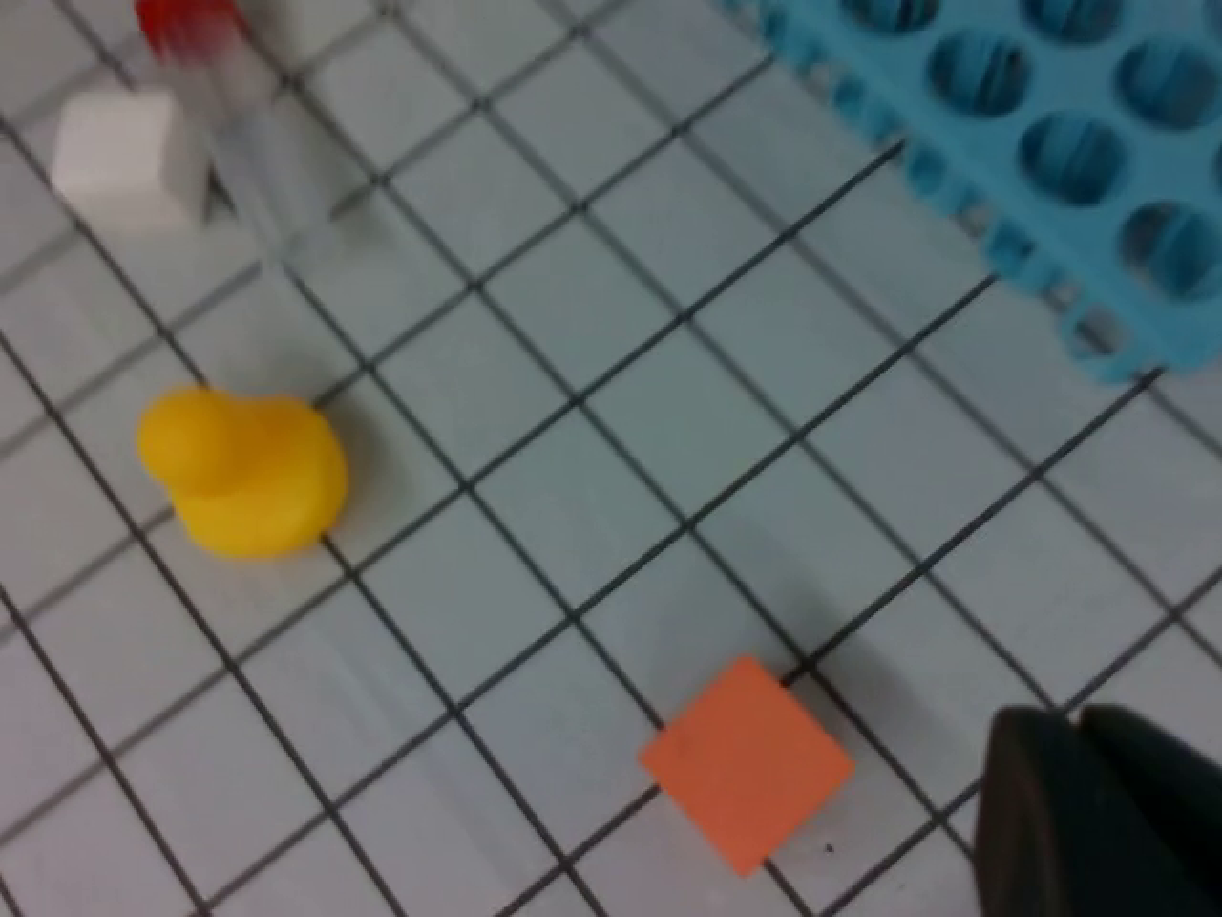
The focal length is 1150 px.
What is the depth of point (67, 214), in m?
0.371
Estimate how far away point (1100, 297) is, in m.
0.290
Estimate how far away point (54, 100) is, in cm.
38.5
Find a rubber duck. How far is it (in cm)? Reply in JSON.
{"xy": [252, 469], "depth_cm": 30.7}
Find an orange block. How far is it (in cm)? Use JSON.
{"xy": [745, 759], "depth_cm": 27.0}
